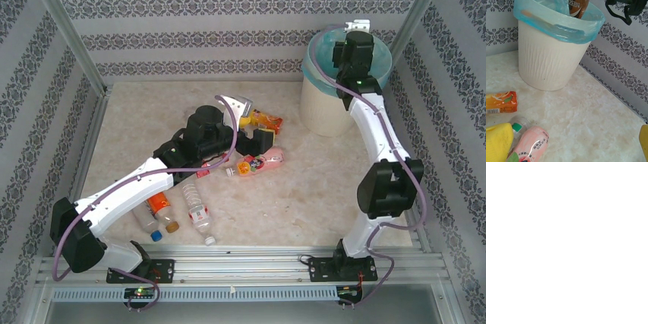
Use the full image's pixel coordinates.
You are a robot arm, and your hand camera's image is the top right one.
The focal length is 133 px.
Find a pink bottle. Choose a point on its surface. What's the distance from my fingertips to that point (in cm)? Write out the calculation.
Where the fingertips would meet: pixel (576, 130), depth ≈ 9.4 cm
Pink bottle: pixel (530, 145), depth ≈ 31.0 cm
Ahead = object depth − fingertip depth = 31.0 − 9.4 = 21.6 cm
Right of the fingertips ≈ -10.6 cm
Down from the fingertips ≈ 11.5 cm
Straight-line distance = √(ahead² + right² + down²) = √(21.6² + (-10.6)² + 11.5²) = 26.7 cm
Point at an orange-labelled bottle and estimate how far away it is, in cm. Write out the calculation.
Location: (494, 103)
Edges: (492, 93), (493, 113)
Apparent size = √((493 − 492)² + (113 − 93)²) = 20 px
Real size ≈ 5.4 cm
Depth = focal length × real size ÷ apparent size = 133 × 5.4 ÷ 20 = 35.9 cm
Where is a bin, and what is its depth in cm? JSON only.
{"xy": [549, 64], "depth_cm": 41.2}
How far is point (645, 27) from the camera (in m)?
0.52
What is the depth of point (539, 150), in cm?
31.8
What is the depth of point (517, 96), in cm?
45.7
